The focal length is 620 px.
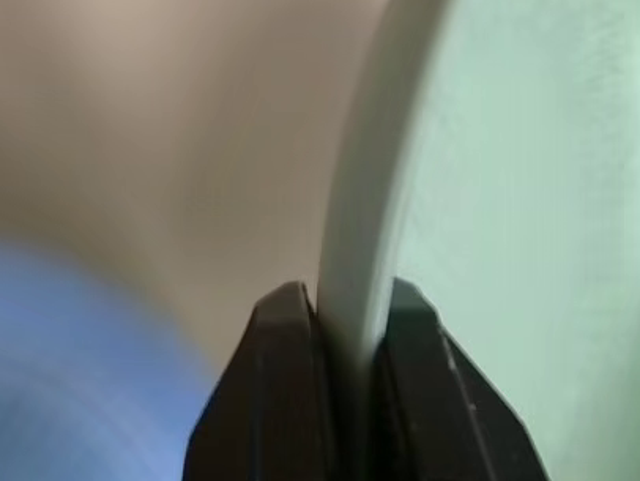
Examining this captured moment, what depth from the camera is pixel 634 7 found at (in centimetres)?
17.9

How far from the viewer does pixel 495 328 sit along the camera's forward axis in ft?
0.487

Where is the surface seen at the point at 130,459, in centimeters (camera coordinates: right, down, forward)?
(-5.0, 5.8, 15.8)

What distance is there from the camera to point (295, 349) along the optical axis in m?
0.070

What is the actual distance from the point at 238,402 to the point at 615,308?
0.177m

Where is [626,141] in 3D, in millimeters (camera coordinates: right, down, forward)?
(94, -30, 200)

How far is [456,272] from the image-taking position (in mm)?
131

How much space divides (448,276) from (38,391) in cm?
9.5

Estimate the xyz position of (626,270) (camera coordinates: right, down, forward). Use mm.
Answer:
(101, 10, 213)

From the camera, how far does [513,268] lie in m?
0.152

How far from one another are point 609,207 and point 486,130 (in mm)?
83

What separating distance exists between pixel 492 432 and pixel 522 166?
97 millimetres

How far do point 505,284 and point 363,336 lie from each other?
3.40 inches

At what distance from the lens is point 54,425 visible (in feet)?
0.463

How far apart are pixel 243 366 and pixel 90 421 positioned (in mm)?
98

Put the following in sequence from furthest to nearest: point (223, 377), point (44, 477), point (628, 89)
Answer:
point (628, 89)
point (44, 477)
point (223, 377)

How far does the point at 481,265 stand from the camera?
0.458 ft

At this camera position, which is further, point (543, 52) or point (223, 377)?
point (543, 52)

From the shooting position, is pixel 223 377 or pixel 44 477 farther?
pixel 44 477

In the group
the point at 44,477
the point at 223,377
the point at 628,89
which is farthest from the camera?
the point at 628,89

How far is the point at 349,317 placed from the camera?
0.073m

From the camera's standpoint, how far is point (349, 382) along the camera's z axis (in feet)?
0.241

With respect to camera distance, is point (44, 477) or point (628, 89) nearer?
point (44, 477)
